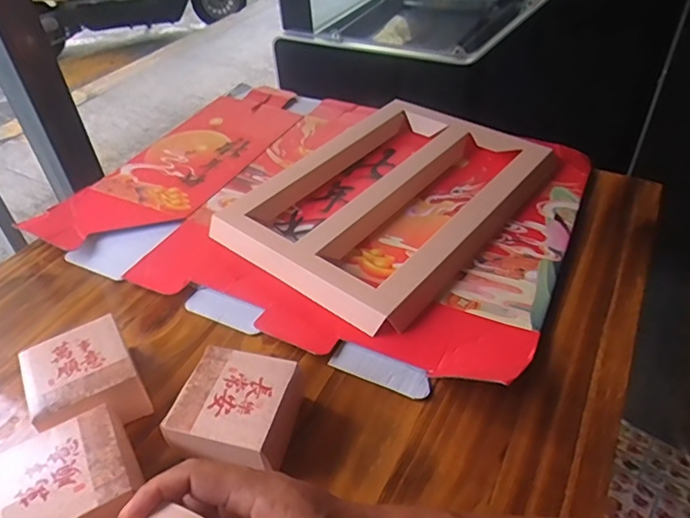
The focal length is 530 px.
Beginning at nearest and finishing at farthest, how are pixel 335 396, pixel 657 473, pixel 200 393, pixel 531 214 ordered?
pixel 200 393 < pixel 335 396 < pixel 531 214 < pixel 657 473

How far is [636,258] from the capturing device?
0.625 meters

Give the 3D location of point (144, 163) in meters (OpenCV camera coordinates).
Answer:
(-0.307, -0.147, 0.805)

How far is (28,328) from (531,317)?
1.750 feet

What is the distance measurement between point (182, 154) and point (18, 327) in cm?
35.6

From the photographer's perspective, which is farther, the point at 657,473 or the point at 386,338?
the point at 657,473

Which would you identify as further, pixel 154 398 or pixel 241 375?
pixel 154 398

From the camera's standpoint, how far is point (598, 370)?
500 millimetres

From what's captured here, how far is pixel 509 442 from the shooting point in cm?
45.1

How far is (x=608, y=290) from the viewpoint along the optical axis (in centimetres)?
57.3

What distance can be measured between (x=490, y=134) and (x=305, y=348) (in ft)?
1.456

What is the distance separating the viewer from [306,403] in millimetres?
487

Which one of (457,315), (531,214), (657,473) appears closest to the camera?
(457,315)

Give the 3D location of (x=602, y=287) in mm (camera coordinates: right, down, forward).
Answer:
(281, 31, 572)

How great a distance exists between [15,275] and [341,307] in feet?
1.322

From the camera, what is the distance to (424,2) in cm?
215.3

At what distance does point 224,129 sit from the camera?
872mm

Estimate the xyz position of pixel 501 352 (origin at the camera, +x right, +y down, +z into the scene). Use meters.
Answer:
(0.149, 0.089, 0.501)

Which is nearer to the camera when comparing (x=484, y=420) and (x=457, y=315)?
(x=484, y=420)

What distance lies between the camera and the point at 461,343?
51.7 centimetres

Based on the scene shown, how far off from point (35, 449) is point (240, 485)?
0.200 meters

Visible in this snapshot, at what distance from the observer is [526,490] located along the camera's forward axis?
42.0 cm

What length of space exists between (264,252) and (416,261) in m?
0.178
